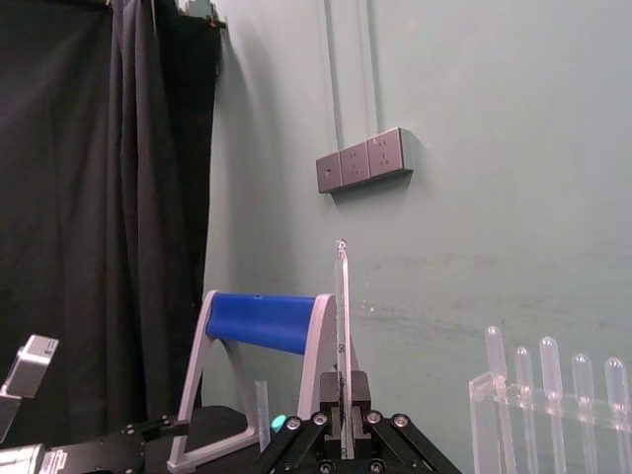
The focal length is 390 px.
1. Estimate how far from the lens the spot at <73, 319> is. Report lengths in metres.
about 1.116 m
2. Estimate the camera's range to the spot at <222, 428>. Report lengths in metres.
about 0.759 m
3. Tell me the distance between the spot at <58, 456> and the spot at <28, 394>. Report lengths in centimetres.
about 10.3 cm
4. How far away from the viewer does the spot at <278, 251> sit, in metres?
about 1.179 m
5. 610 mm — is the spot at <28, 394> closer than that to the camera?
yep
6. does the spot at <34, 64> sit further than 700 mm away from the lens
yep
